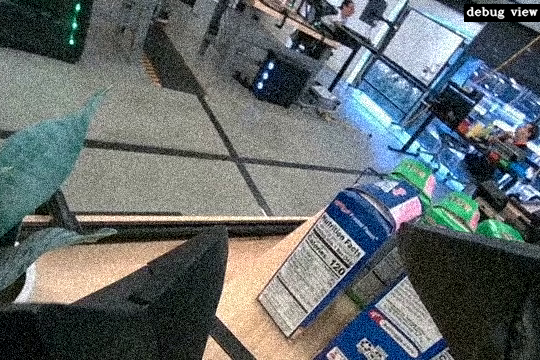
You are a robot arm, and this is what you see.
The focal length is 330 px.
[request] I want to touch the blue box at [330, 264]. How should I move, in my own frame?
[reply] Right 0.021 m, down 0.068 m, forward 0.085 m
